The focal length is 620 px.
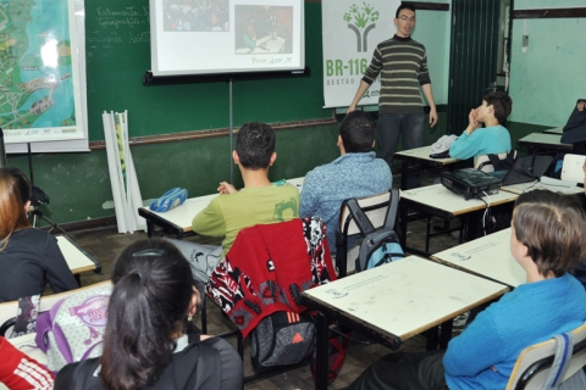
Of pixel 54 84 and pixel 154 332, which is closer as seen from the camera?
pixel 154 332

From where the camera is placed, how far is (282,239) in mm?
2406

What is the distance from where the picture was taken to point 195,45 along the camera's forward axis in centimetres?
491

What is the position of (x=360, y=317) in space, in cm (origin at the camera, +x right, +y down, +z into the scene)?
(20, 37, 188)

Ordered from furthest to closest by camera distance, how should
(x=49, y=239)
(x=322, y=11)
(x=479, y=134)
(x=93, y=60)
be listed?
(x=322, y=11) > (x=93, y=60) > (x=479, y=134) > (x=49, y=239)

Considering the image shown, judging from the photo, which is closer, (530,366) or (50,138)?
(530,366)

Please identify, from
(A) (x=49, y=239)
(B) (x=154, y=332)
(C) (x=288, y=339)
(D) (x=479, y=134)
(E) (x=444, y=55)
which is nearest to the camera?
(B) (x=154, y=332)

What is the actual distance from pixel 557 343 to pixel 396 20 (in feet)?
14.1

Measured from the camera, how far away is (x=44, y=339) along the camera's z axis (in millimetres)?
1687

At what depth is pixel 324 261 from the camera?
2.53m

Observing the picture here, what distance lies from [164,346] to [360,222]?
1537 millimetres

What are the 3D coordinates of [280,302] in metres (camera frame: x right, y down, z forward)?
(-0.05, 0.42, 2.44)

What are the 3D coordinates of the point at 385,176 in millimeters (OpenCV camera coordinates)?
(434, -89, 2924)

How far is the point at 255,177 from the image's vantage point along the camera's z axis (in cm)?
268

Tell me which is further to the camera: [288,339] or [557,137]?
[557,137]

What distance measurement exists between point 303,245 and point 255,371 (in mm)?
600

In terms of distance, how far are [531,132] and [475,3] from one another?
1493 millimetres

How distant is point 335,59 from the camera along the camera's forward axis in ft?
19.5

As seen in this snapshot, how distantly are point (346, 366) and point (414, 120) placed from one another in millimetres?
3065

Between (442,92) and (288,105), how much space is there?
6.96 feet

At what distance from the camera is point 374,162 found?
2937 millimetres

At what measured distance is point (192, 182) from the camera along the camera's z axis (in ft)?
17.8

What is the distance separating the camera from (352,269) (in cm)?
298
